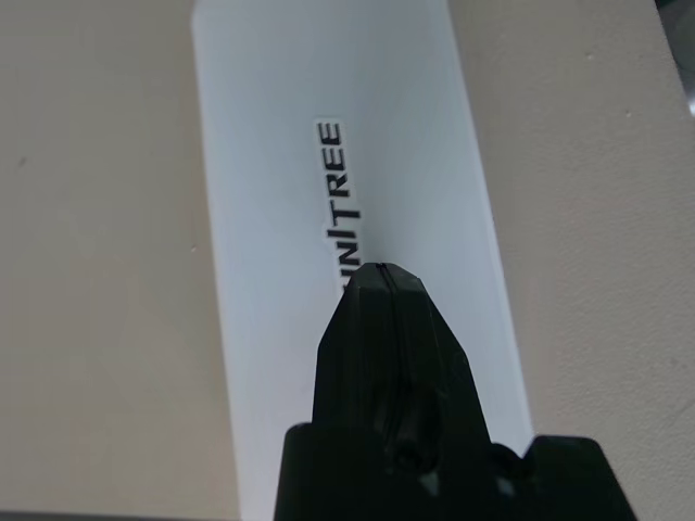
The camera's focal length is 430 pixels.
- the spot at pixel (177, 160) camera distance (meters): 0.171
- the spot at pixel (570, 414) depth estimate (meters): 0.136
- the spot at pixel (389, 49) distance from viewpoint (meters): 0.147
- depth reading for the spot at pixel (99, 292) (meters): 0.162
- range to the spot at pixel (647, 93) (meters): 0.151
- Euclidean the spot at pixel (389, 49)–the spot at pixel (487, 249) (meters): 0.076
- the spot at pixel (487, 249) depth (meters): 0.143
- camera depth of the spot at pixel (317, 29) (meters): 0.148
